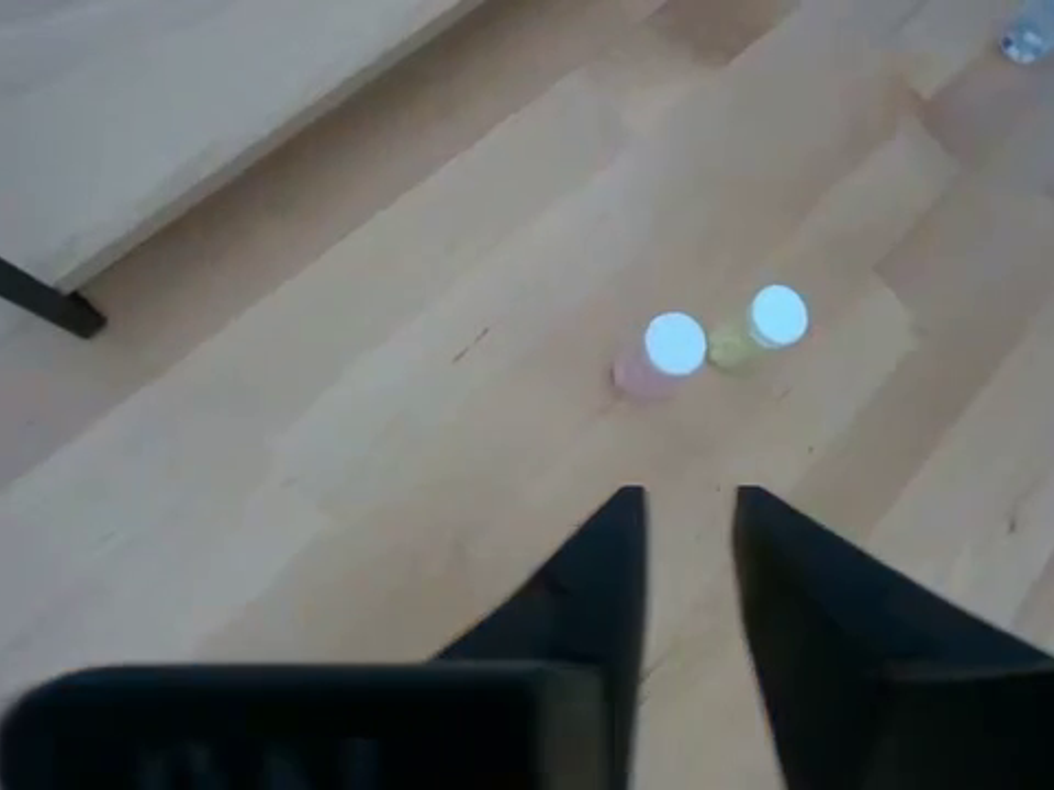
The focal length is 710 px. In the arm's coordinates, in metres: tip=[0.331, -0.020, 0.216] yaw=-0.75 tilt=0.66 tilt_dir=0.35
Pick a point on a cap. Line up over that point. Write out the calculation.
Cap: pixel (778, 314)
Going straight down, the gripper lands at: (480, 552)
Error right in the image ~ 0.115 m
Error up in the image ~ 0.101 m
Image right, in the arm's axes = (cos(yaw), sin(yaw)) = (cos(-0.75), sin(-0.75)) = (0.732, -0.682)
Image up, in the arm's axes = (-sin(yaw), cos(yaw)) = (0.682, 0.732)
Move = error right * image right + error up * image up = 0.115 * (0.732, -0.682) + 0.101 * (0.682, 0.732) = (0.153, -0.004) m
Target = tip + move = (0.331, -0.020) + (0.153, -0.004) = (0.484, -0.024) m
Length of the move = sqrt(0.153**2 + (-0.004)**2) = 0.153 m
Lined up to begin with (within 0.02 m)? 0.153 >= 0.02, so no
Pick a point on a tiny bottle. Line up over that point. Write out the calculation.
Tiny bottle: pixel (662, 360)
Going straight down, the gripper lands at: (480, 552)
Error right in the image ~ 0.061 m
Error up in the image ~ 0.076 m
Image right, in the arm's axes = (cos(yaw), sin(yaw)) = (cos(-0.75), sin(-0.75)) = (0.732, -0.682)
Image up, in the arm's axes = (-sin(yaw), cos(yaw)) = (0.682, 0.732)
Move = error right * image right + error up * image up = 0.061 * (0.732, -0.682) + 0.076 * (0.682, 0.732) = (0.096, 0.014) m
Target = tip + move = (0.331, -0.020) + (0.096, 0.014) = (0.427, -0.006) m
Length of the move = sqrt(0.096**2 + 0.014**2) = 0.097 m
Lined up to begin with (within 0.02 m)? 0.097 >= 0.02, so no
